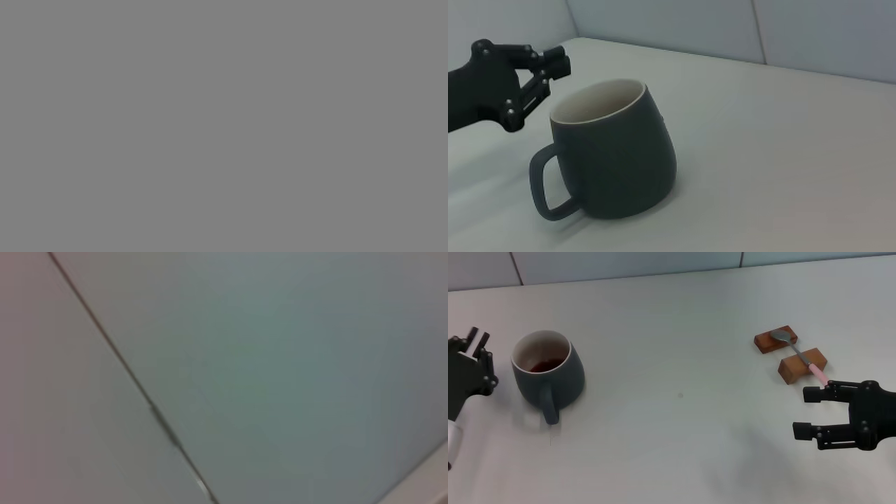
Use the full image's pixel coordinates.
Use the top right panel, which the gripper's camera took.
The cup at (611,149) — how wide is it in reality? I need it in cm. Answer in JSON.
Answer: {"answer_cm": 11.4}
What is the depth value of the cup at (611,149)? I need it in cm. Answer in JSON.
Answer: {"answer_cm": 47.7}
